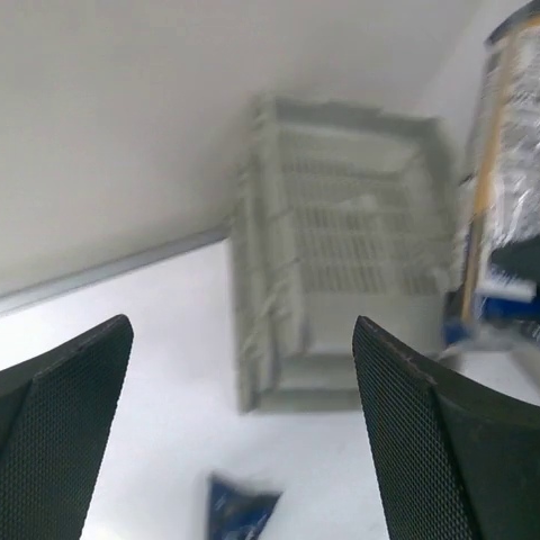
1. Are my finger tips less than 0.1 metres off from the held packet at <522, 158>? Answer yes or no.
No
